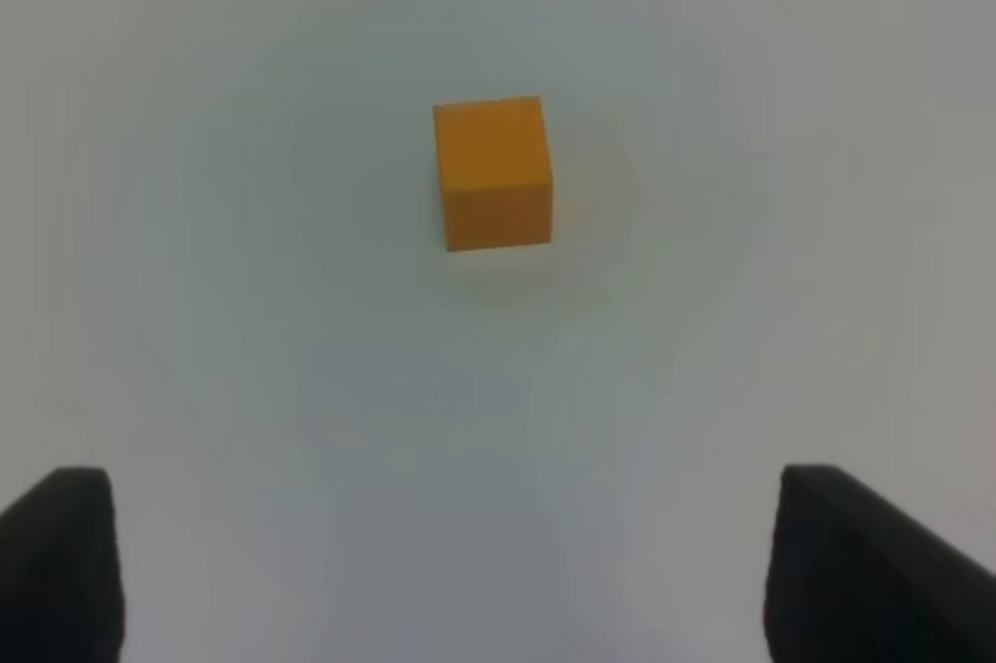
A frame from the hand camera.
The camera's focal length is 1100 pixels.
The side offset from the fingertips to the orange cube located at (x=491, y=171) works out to 2.1 cm right.
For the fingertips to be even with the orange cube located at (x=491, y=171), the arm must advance 25.8 cm.
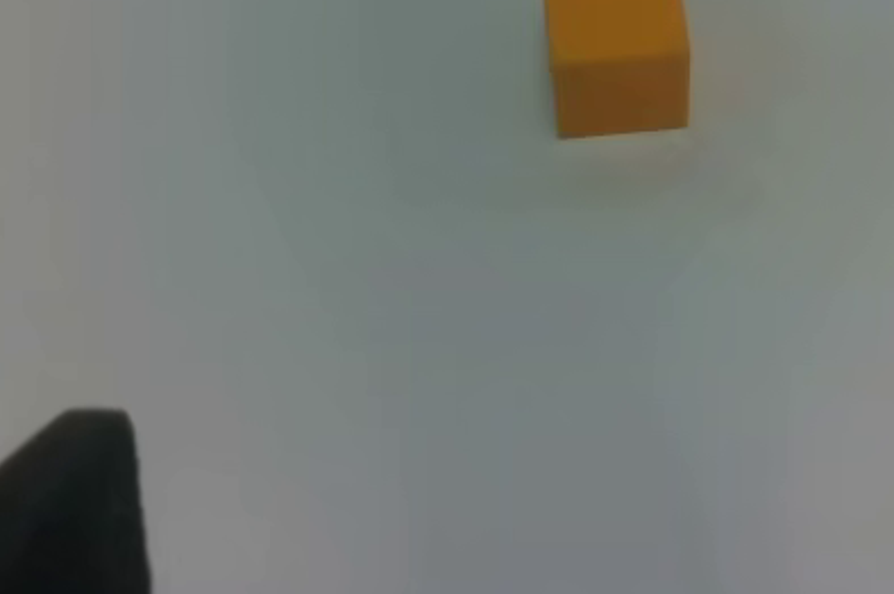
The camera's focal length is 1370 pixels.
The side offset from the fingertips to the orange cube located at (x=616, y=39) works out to 2.3 cm right.
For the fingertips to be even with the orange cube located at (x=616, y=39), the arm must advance 25.8 cm.
